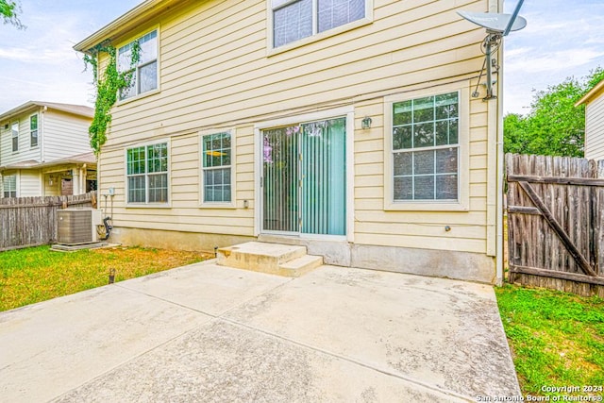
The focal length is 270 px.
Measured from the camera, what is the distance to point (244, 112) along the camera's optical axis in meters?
5.54

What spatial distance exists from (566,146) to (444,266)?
2441 centimetres

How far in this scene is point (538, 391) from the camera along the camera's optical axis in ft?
5.30

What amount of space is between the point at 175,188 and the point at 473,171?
19.8ft

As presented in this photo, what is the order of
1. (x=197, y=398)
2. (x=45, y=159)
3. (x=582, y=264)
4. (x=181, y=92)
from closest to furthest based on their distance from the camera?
(x=197, y=398) → (x=582, y=264) → (x=181, y=92) → (x=45, y=159)

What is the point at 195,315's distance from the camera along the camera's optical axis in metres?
2.63

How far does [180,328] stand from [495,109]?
14.0 ft

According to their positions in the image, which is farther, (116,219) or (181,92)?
(116,219)

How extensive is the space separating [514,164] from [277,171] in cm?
358

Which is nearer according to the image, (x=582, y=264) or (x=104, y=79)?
(x=582, y=264)

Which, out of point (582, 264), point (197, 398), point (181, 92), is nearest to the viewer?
point (197, 398)

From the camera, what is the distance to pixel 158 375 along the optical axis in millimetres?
1725

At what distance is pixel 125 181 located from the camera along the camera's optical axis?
7.61m

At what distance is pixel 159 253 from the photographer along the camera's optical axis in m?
6.30

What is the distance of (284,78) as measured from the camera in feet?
16.5

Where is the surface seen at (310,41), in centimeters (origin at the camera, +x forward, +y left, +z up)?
(471, -14, 275)

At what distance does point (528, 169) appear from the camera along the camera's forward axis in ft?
11.4

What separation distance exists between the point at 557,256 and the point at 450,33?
3.12m

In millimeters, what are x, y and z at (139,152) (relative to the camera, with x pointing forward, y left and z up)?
(7309, 4329, 1305)

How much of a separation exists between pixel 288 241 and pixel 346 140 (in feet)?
6.64

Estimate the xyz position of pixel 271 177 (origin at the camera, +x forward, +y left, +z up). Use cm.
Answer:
(523, 58, 45)

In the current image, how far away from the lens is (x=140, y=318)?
258 centimetres

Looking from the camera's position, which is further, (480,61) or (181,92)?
(181,92)
